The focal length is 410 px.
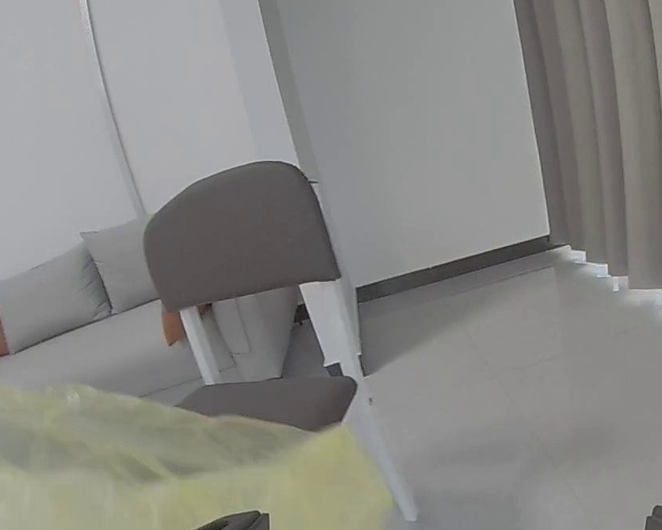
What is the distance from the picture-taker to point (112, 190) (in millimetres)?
2133

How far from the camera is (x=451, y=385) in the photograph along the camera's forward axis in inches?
50.10

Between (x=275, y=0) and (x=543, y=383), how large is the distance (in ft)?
6.61

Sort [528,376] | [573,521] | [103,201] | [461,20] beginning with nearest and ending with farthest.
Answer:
[573,521] < [528,376] < [461,20] < [103,201]

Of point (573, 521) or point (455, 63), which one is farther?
point (455, 63)

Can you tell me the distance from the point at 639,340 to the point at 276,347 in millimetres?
1304

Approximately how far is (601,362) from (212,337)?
4.264ft

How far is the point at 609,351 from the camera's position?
1117 millimetres

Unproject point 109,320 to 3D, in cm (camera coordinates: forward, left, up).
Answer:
(190.5, 104.8, -23.2)

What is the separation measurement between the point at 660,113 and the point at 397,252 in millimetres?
1409

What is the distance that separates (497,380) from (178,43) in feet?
6.71

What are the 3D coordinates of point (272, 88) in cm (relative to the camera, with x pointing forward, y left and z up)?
(127.9, 19.8, 54.3)

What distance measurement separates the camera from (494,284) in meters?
1.92

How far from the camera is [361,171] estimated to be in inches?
81.97

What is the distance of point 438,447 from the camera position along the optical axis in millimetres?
1024

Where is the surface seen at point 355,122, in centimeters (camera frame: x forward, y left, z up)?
(202.2, -10.0, 69.9)

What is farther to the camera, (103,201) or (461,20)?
(103,201)

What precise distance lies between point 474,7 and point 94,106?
1.95 metres

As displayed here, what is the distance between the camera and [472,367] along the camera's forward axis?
1.33 meters

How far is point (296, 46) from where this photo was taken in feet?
6.38

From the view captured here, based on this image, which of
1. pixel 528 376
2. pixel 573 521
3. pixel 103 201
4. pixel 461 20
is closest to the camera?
pixel 573 521

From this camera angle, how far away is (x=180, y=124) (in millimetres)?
2014
